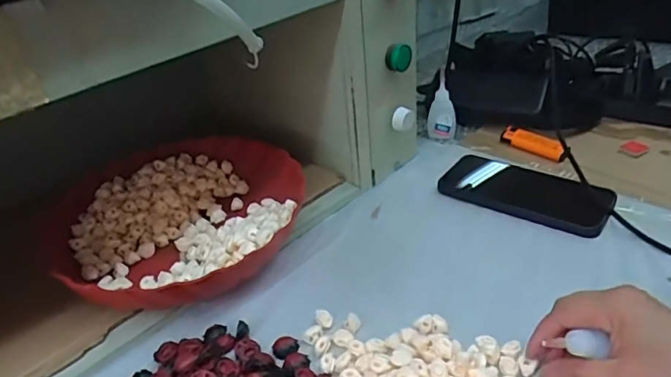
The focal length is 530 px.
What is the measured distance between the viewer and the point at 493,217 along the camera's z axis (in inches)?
20.81

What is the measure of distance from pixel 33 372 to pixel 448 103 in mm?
528

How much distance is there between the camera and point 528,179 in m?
0.57

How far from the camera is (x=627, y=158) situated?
61.0cm

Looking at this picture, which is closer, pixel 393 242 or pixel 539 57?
pixel 393 242

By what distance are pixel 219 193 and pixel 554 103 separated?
0.43 meters

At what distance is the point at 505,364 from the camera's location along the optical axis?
0.38 meters

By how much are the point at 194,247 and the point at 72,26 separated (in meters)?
0.23

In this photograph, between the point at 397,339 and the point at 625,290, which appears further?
the point at 397,339

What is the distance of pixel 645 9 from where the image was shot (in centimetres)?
84.2

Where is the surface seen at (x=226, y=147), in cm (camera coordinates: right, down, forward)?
(-12.6, -4.7, 60.9)

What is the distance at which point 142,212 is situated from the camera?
533 mm

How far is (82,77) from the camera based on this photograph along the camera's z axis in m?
0.33

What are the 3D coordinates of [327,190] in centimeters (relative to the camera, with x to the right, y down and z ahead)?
(-0.9, 0.2, 59.6)

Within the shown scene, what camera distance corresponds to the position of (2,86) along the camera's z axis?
0.992ft

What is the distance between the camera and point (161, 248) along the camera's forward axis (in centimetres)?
51.7

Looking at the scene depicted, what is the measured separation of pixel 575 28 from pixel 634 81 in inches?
10.12

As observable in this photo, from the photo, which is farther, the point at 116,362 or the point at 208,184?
the point at 208,184

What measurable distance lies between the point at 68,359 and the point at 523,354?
1.146 feet

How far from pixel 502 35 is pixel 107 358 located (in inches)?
26.00

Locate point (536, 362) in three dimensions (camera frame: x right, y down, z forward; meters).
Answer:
(0.141, 0.122, 0.370)

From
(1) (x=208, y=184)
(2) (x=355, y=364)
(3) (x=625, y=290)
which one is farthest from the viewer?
(1) (x=208, y=184)

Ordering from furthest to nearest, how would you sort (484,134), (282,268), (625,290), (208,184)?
(484,134) > (208,184) > (282,268) > (625,290)
